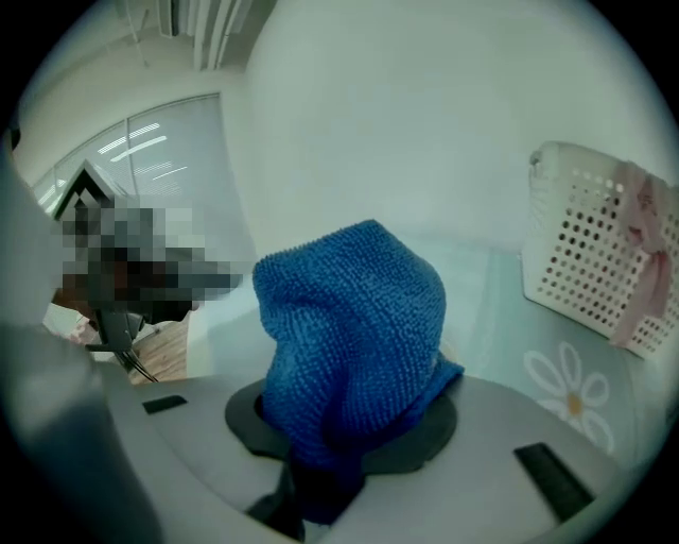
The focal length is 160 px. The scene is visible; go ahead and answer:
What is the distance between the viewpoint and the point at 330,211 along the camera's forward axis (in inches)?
31.10

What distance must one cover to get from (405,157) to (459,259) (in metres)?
0.340

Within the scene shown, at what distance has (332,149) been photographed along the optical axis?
0.602m

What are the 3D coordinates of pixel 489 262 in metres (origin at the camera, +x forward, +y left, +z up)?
(0.263, -0.309, 0.017)

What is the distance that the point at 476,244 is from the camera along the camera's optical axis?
339 mm

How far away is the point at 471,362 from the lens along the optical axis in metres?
0.129

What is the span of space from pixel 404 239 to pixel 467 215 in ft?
0.618

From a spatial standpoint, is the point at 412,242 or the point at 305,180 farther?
the point at 305,180

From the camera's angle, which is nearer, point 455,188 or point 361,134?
point 455,188

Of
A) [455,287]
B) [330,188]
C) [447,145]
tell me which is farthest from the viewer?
[330,188]

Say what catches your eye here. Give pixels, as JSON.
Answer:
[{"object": "cloth", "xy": [349, 318]}]

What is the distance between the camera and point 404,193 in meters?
0.463

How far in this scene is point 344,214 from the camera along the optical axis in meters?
0.724

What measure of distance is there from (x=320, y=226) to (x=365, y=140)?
0.525 m

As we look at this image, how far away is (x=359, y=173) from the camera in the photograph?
0.563 meters

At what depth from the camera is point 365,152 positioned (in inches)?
19.60

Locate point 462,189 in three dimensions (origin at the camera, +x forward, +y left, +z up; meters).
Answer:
(0.330, -0.312, 0.211)

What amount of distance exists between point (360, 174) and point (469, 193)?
39.1cm
